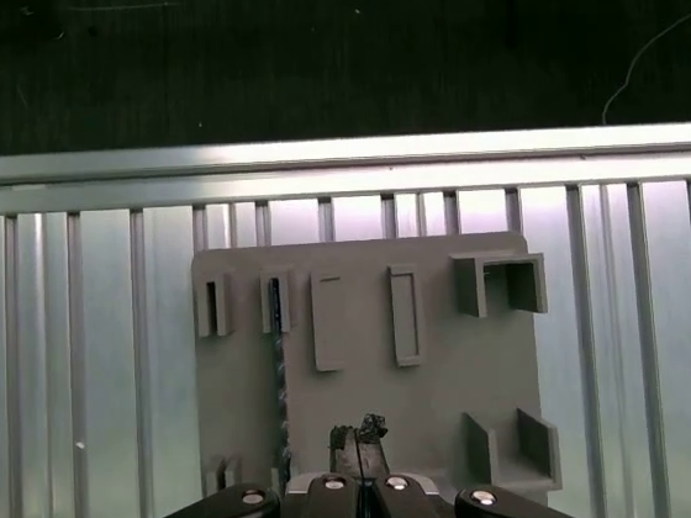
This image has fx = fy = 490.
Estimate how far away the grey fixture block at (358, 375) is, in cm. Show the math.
True span ~ 20.7 cm
Edge pixels: (197, 385), (536, 364)
Span in pixels = sqrt((536 - 197)**2 + (385 - 364)**2) = 340 px
Distance = focal length * true span / span in pixels = 490 * 20.7 / 340 = 29.8 cm
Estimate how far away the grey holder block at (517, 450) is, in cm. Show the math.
True span ~ 5.1 cm
Edge pixels: (466, 453), (558, 448)
Span in pixels = sqrt((558 - 466)**2 + (453 - 448)**2) = 92 px
Distance = focal length * true span / span in pixels = 490 * 5.1 / 92 = 27.2 cm
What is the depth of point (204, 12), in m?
1.125
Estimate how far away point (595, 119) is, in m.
1.135
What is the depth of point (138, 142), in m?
1.107
